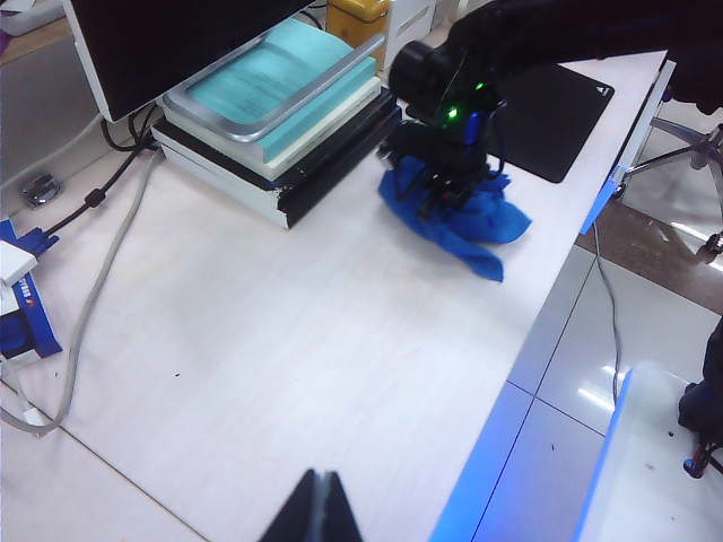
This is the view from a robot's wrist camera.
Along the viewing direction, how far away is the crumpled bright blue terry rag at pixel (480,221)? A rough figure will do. In this image, the depth of the crumpled bright blue terry rag at pixel (480,221) is roughly 66 cm.
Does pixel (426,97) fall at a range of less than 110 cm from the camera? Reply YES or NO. YES
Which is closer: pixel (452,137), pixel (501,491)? Looking at pixel (452,137) and pixel (501,491), the camera sits closer to pixel (452,137).
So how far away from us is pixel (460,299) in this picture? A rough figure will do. Pixel (460,299) is at a depth of 63 cm.
